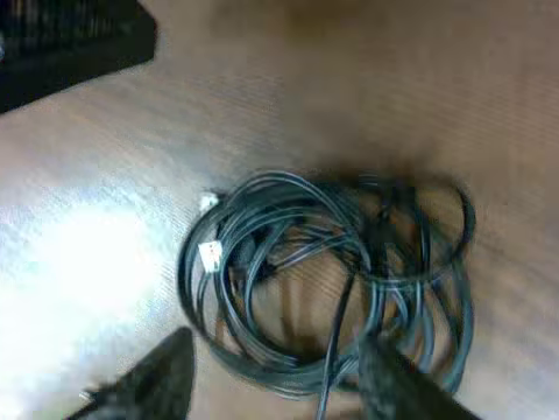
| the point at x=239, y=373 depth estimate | 18.7 cm |
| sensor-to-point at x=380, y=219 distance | 15.2 cm |
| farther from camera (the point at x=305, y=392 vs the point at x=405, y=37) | the point at x=305, y=392 |
